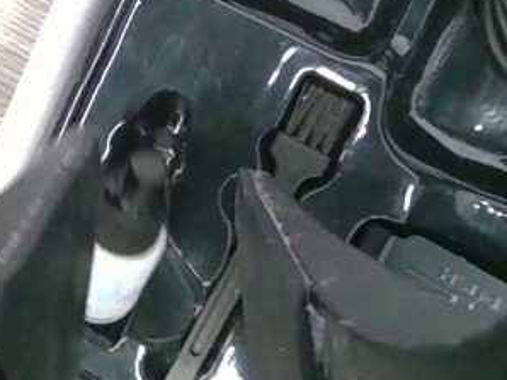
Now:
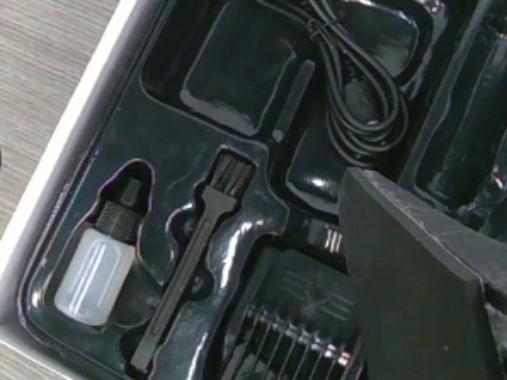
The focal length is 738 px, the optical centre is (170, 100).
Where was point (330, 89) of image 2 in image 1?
out of view
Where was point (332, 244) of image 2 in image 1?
[492, 226]
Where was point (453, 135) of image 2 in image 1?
out of view
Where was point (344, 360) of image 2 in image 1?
out of view
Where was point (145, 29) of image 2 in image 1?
out of view
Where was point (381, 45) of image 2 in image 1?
out of view
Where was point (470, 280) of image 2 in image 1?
on the gripper
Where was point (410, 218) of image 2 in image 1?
on the gripper
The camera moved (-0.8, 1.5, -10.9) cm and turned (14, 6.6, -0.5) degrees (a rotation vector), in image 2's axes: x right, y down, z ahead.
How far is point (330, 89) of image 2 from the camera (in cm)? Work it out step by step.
In image 1: out of view, so can't triangulate
Depth: about 28.0 cm
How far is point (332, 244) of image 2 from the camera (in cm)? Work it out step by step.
In image 1: (492, 226)
Lens distortion: small
Corrected for the turn = (492, 226) rotated by (-14, -6.6, 0.5) degrees = (413, 416)
Shift in y = 416 - 244 = 172 px
Pixels from centre = 416 - 100 = 316 px
Depth = (focal length * move down - pixels from centre * move ahead) / shift = (738 * 1.5 - 316 * (-10.9)) / 172 = (1107 - (-3444.4)) / 172 = 4551.4 / 172 = 26.5 cm
